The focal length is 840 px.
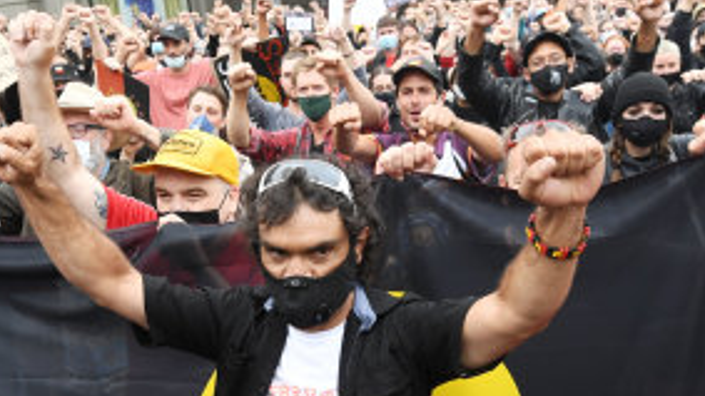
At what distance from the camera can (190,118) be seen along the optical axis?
194 inches

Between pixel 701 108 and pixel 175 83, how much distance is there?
4.00 m

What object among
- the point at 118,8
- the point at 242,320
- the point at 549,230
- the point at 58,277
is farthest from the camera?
the point at 118,8

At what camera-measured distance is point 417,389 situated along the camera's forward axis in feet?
6.27

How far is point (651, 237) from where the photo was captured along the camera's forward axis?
2.56 m

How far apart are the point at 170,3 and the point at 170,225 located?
2318 cm

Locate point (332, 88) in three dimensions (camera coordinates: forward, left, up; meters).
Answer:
(4.93, 0.13, 0.63)

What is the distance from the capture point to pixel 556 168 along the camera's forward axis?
1.62 metres

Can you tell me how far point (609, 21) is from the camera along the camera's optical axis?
1195 cm

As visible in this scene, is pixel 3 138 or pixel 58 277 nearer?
pixel 3 138

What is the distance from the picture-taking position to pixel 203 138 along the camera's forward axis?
3.15 meters

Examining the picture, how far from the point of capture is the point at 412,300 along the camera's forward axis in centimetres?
204

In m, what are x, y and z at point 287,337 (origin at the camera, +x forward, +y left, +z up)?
(1.98, 0.16, -0.33)

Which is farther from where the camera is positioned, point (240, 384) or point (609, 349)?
point (609, 349)

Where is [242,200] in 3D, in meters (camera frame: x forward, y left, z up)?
(2.24, 0.30, -0.01)

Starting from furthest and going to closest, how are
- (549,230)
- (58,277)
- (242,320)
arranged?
(58,277), (242,320), (549,230)

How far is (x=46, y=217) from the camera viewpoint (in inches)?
79.7

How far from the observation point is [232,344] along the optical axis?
2.00 m

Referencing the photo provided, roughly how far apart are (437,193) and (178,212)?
1055 millimetres

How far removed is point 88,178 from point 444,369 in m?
1.60

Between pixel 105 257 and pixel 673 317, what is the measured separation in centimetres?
163

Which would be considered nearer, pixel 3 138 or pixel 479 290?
pixel 3 138

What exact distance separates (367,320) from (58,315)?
1081 mm
